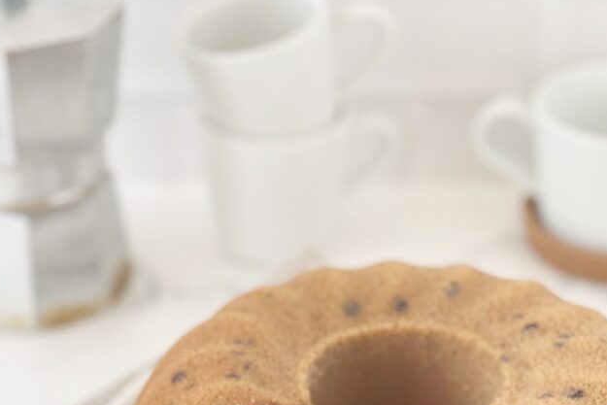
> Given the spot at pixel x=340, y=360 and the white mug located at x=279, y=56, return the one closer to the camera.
The spot at pixel x=340, y=360 is closest.
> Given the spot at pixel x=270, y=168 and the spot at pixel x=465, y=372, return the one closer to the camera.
The spot at pixel x=465, y=372 is closest.
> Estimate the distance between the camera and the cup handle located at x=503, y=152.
Looks like 44.8 inches.
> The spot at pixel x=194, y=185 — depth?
It's roughly 47.3 inches from the lens.
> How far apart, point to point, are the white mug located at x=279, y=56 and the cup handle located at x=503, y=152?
About 7.2 inches apart.
